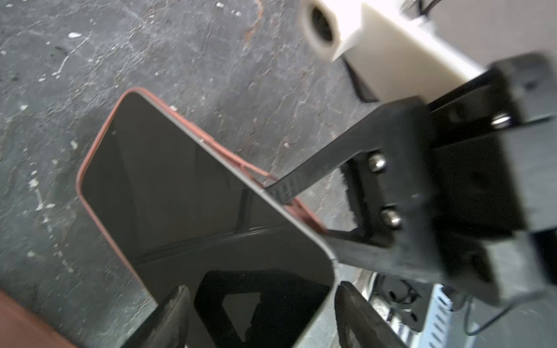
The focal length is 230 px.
Please compare point column 248, row 1 and point column 137, row 205 and say which is nearer to the camera. point column 137, row 205
quick q: point column 40, row 33 farther from cam than point column 456, row 340? True or false? false
Compute the depth of point column 223, row 118 in camera coordinates. 23.8 centimeters
Quick one: depth of point column 308, row 282? 9.6 centimeters
Estimate depth: point column 397, row 152. 9.0 centimeters
For the log: distance between point column 456, row 340 and point column 308, row 282? 31.2 centimeters
